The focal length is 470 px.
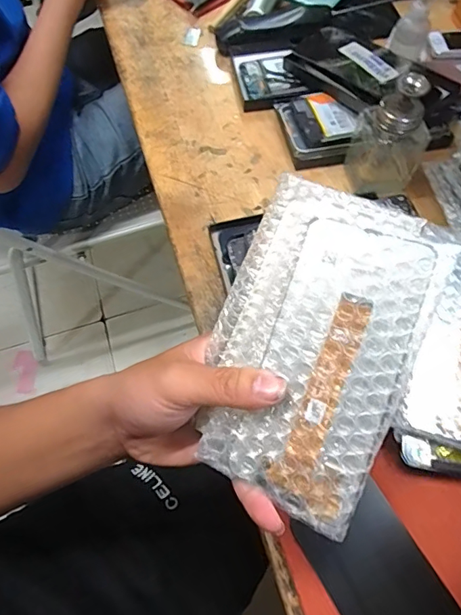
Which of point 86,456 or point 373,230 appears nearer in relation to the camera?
point 373,230

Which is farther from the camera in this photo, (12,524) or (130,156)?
(130,156)

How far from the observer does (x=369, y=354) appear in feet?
0.865

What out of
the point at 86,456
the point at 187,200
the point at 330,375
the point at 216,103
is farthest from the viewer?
the point at 216,103

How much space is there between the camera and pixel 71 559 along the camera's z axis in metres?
0.451

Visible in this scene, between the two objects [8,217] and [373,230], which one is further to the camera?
[8,217]

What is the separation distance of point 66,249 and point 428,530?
65.3 centimetres

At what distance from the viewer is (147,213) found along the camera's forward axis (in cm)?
81.0

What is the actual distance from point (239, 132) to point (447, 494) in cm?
39.6

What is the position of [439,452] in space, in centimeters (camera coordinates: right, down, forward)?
(14.9, 10.2, 35.9)

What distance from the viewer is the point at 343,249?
0.269m

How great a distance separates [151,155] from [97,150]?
0.665 feet

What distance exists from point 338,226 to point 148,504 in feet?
1.253

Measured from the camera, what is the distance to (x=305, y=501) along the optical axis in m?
0.269

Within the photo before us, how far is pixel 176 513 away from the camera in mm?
516

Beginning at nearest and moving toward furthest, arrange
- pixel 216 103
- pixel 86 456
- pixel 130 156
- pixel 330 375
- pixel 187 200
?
pixel 330 375, pixel 86 456, pixel 187 200, pixel 216 103, pixel 130 156

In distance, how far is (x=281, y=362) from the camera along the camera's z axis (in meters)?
0.278

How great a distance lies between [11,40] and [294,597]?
0.636 m

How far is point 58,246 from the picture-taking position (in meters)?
0.785

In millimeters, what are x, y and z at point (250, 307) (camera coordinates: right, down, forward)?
(12, -1, 290)

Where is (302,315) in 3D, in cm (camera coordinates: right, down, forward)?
(4.1, 0.3, 27.4)

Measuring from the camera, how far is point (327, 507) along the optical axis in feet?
0.870

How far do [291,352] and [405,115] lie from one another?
0.855 feet
